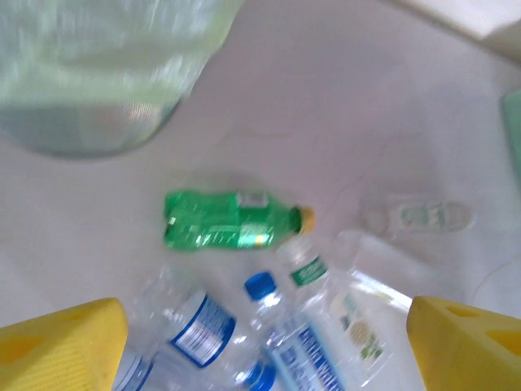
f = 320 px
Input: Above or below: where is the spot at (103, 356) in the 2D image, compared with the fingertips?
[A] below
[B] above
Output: A
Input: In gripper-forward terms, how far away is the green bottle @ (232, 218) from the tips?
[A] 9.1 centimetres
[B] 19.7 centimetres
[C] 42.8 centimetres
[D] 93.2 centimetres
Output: B
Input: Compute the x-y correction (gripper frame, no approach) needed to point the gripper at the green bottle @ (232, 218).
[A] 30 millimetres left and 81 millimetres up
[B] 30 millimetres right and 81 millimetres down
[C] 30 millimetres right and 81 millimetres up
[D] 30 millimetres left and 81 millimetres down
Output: D
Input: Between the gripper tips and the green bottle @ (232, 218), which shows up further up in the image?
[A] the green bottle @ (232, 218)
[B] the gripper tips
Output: A
